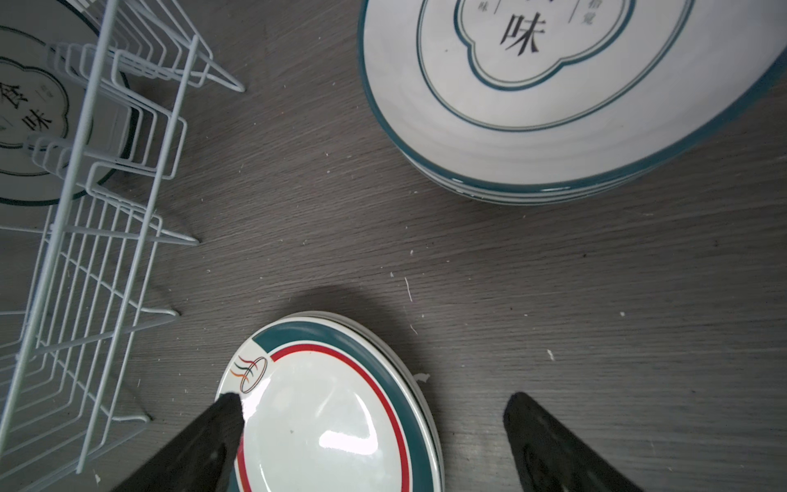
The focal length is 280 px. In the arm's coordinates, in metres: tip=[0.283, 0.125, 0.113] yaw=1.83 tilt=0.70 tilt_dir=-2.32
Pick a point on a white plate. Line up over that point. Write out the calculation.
White plate: pixel (515, 108)
Going straight down, the gripper lands at: (441, 346)
Gap right in the picture: about 0.050 m
Gap up in the picture: about 0.129 m
Picture right, in the arm's axes = (cos(yaw), sin(yaw)) = (cos(1.83), sin(1.83)) = (-0.256, 0.967)
Picture up, in the arm's axes = (-sin(yaw), cos(yaw)) = (-0.967, -0.256)
Move = gap right * picture right + gap up * picture up = 0.050 * (-0.256, 0.967) + 0.129 * (-0.967, -0.256) = (-0.138, 0.015) m
Target = tip + move = (0.283, 0.125) + (-0.138, 0.015) = (0.145, 0.140) m
Distance to move = sqrt((-0.138)^2 + 0.015^2) = 0.139 m
Lined up already (within 0.02 m)? 0.139 >= 0.02, so no
